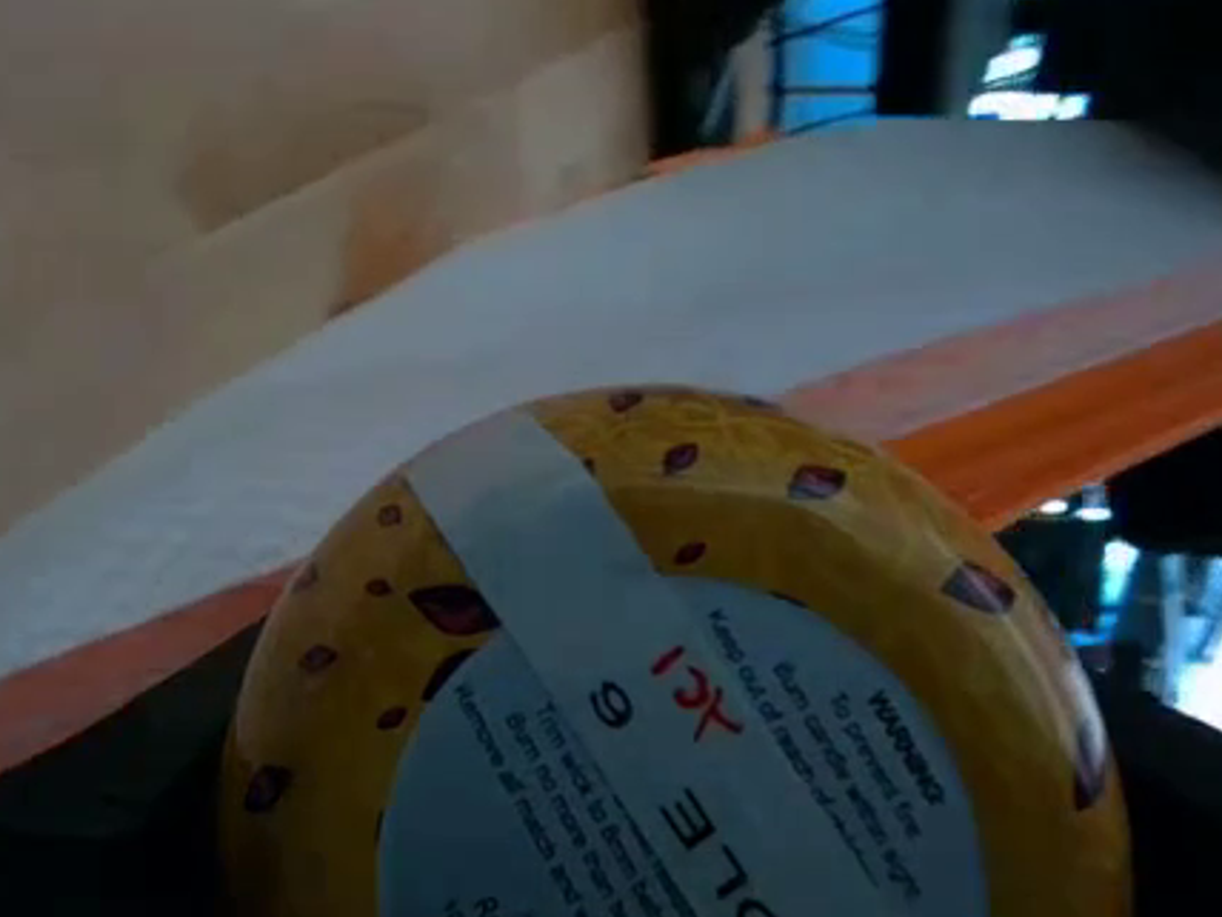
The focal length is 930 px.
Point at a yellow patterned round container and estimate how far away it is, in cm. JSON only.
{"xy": [449, 835], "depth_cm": 6.5}
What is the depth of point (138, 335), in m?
0.22
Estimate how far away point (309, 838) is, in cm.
6.6
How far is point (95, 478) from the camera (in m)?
0.21
